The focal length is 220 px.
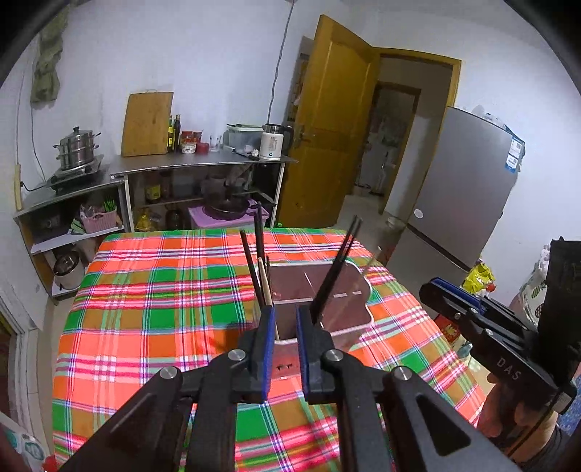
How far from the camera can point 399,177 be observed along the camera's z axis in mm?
2709

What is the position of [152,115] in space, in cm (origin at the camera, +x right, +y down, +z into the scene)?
(-86.9, -88.9, 103.2)

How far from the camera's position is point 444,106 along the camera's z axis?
1782 millimetres

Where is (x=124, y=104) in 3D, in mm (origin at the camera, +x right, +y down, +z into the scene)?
(-1052, -959, 887)

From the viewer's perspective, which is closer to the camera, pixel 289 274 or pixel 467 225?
pixel 289 274

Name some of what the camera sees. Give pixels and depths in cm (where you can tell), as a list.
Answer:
- grey fridge (464, 189): 84.2 cm
- yellow door (334, 127): 160.1 cm
- steel counter (203, 163): 109.0 cm
- pink divided utensil box (358, 296): 29.7 cm
- plaid cloth (152, 290): 35.7 cm
- wooden chopstick (265, 286)

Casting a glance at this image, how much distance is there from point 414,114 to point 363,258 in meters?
2.86

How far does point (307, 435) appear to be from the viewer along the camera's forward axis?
0.22m

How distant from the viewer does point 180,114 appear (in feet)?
3.87

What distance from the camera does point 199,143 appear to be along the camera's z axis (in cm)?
132.5

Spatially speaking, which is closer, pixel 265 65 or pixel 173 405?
pixel 173 405

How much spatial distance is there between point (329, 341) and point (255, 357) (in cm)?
3.2

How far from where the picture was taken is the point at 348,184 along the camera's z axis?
84.62 inches

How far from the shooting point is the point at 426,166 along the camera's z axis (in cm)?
231.9

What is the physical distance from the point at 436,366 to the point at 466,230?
920 mm

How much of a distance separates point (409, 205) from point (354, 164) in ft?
4.07

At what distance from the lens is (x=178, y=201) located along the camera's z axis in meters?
1.38

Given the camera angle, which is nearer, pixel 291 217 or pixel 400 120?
pixel 291 217
